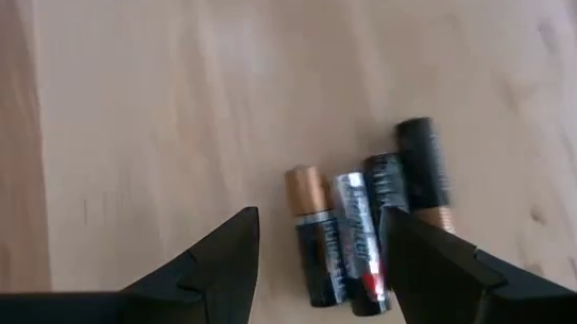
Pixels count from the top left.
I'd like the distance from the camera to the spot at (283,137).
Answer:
14.0 centimeters
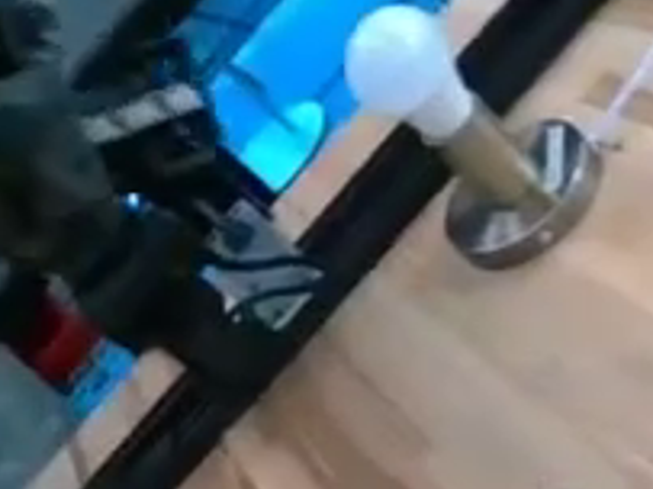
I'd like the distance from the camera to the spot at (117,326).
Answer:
62.5 centimeters
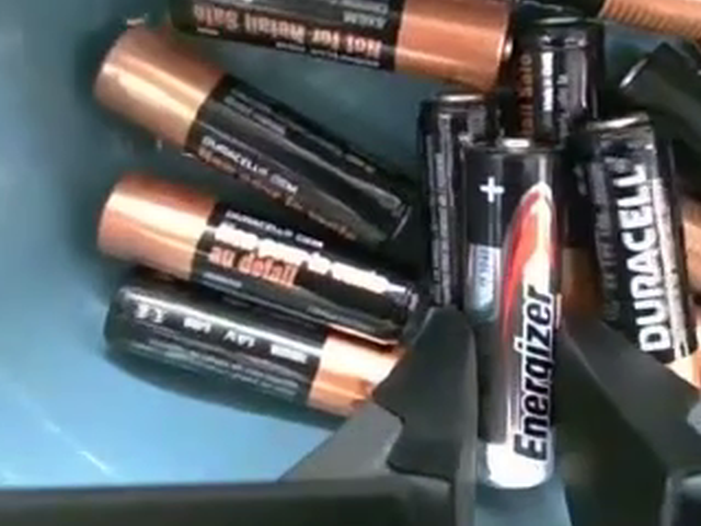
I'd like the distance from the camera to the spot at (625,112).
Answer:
9.5 centimeters
